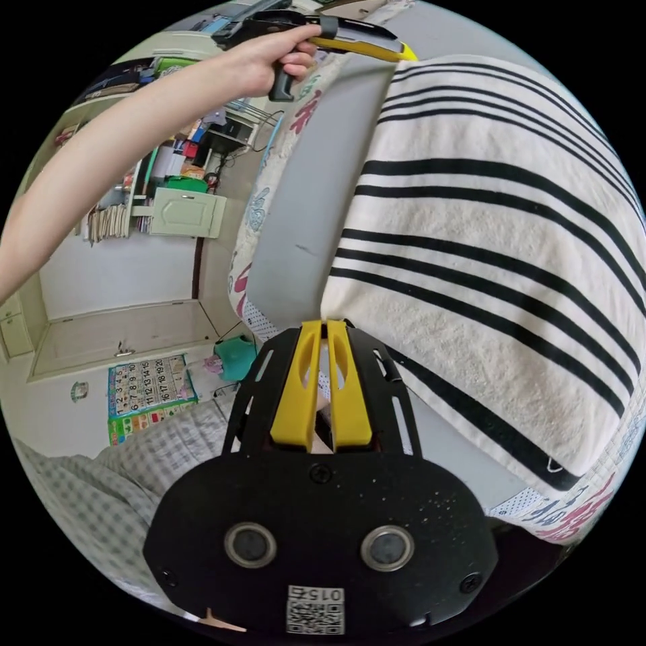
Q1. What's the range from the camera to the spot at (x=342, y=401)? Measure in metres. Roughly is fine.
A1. 0.07 metres

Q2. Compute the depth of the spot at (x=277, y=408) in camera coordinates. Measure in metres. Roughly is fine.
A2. 0.07 metres

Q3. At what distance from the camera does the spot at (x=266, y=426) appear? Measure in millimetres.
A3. 62 millimetres

